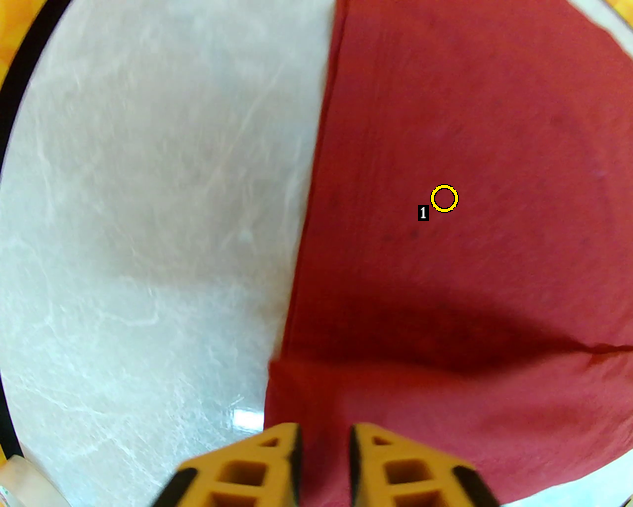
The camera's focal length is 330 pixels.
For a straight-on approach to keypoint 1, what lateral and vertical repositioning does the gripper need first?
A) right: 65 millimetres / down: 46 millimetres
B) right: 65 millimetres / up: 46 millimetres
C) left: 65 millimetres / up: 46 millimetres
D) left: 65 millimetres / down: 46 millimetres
B)

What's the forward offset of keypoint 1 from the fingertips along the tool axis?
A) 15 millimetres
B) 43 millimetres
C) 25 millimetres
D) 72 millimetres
D)

